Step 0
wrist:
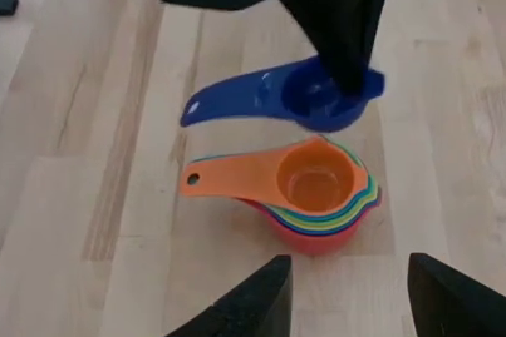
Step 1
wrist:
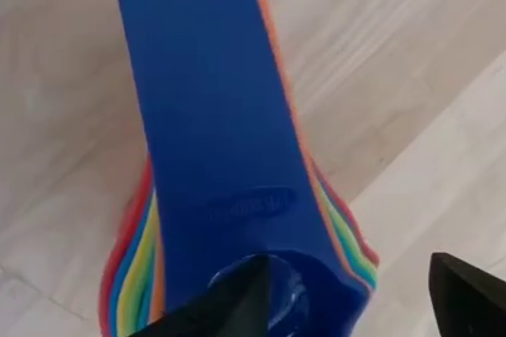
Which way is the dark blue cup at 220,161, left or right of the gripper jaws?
Left
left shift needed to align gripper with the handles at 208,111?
Yes
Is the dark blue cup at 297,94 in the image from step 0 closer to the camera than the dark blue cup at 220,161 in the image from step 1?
No
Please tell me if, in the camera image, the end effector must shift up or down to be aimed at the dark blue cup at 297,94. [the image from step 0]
Up
